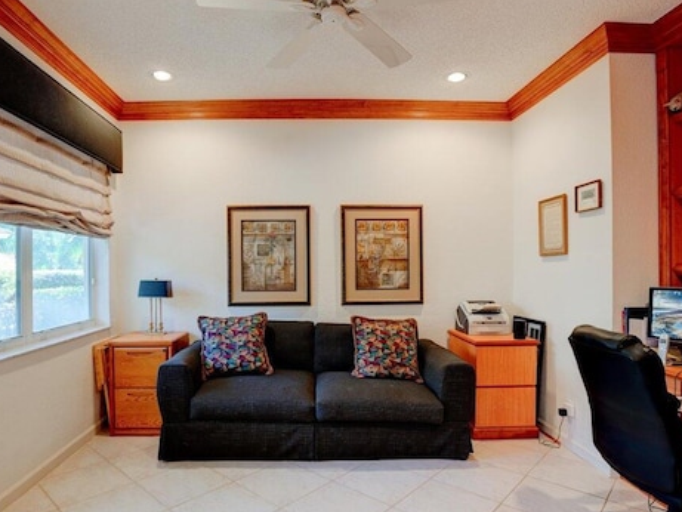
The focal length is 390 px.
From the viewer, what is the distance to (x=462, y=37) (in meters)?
2.55

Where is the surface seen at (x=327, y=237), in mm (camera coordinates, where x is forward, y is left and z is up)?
(3481, 135, 162)

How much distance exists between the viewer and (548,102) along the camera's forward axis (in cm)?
316

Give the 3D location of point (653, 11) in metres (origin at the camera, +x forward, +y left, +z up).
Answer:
(2.43, -1.78, 1.41)

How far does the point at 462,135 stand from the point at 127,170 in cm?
300

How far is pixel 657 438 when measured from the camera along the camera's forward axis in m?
1.59

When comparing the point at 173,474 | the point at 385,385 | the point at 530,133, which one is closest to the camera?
the point at 173,474

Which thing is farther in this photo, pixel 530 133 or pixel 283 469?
pixel 530 133

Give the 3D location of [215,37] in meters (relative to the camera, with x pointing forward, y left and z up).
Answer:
(2.40, 0.80, 1.36)

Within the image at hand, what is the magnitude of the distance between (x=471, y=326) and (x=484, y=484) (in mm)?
1182

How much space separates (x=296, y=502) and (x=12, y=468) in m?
1.59

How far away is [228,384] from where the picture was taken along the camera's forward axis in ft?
8.81

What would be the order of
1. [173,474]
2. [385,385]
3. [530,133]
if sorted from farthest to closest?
[530,133]
[385,385]
[173,474]

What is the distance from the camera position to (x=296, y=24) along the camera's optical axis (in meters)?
2.35

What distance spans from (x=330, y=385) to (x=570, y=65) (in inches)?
109

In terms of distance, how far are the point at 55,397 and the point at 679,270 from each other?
157 inches

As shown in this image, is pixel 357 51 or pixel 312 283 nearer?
pixel 357 51

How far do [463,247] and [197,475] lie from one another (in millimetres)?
2761

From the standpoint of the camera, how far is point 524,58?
2.86 m

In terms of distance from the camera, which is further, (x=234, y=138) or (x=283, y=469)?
(x=234, y=138)

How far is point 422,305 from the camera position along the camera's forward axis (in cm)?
354

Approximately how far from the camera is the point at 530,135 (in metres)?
3.40

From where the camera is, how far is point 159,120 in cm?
335
